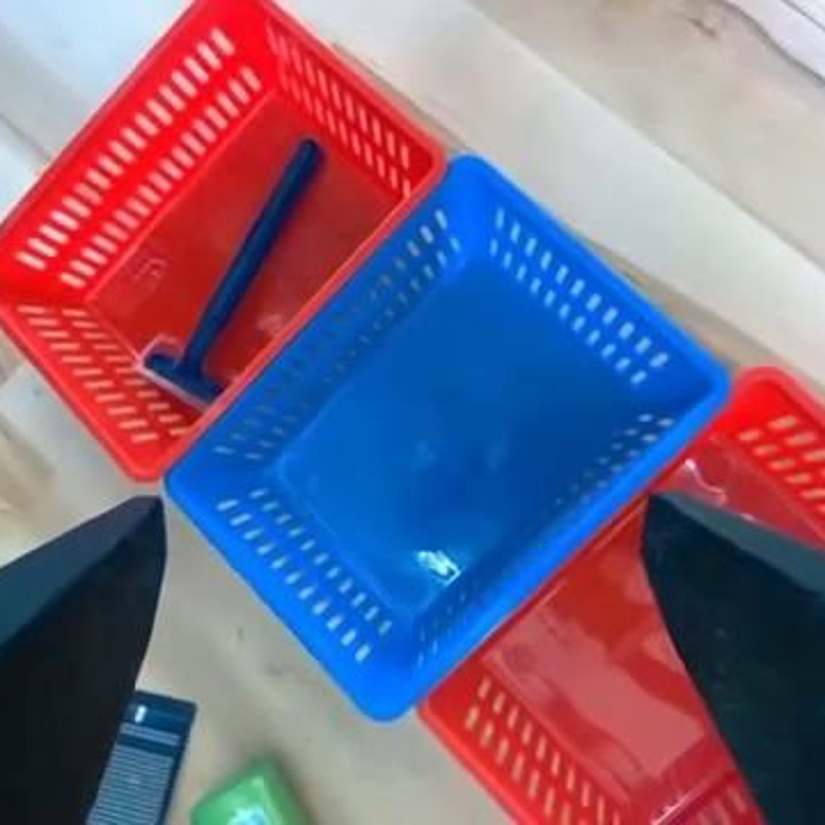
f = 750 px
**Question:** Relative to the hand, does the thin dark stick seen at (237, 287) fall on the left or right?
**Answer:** Looks like left.

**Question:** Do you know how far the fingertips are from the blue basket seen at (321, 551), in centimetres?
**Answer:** Roughly 18.8 cm.

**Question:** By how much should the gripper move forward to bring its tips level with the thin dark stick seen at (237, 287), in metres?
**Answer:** 0.201 m.

